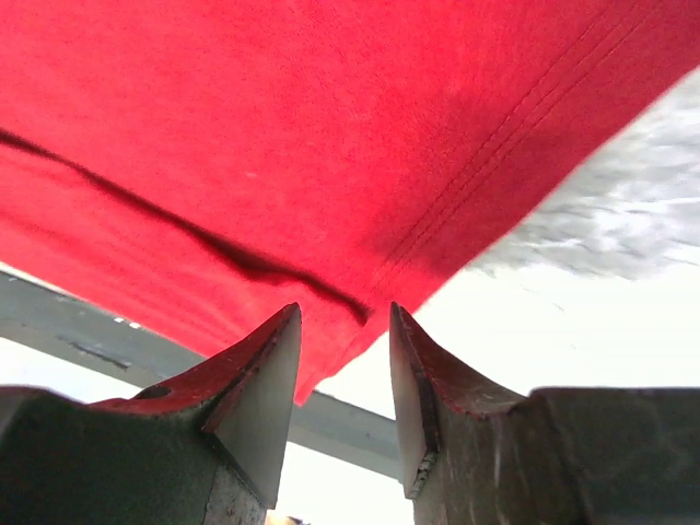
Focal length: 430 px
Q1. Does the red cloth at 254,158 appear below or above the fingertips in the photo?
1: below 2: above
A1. 2

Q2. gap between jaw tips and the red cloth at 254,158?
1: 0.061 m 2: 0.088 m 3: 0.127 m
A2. 1

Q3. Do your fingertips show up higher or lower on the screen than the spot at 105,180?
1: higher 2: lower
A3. 2

